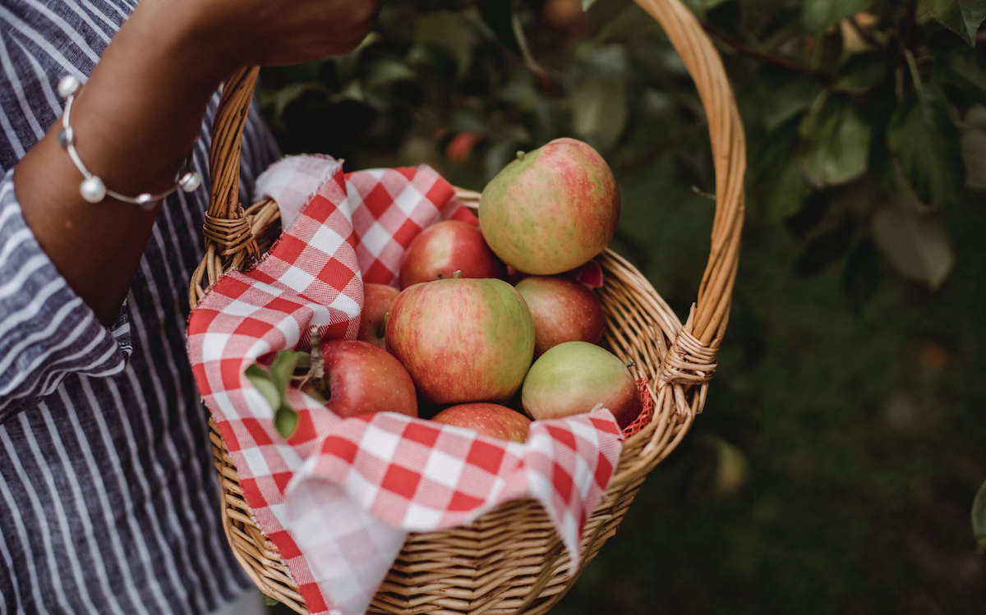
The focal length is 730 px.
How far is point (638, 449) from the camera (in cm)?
38.1
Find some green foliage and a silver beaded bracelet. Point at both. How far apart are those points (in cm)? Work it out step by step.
Green foliage: pixel (279, 387), depth: about 33.9 cm
Silver beaded bracelet: pixel (94, 181), depth: about 33.0 cm
Offset across the image: about 12.4 cm
Depth offset = 33.9 - 33.0 = 0.9 cm
Total distance = sqrt(offset across the image^2 + depth offset^2) = sqrt(12.4^2 + 0.9^2) = 12.4 cm
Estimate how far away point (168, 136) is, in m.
0.343
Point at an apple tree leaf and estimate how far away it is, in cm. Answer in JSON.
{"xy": [928, 148], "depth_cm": 50.4}
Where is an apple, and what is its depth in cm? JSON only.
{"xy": [462, 338], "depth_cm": 42.9}
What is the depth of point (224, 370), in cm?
36.4
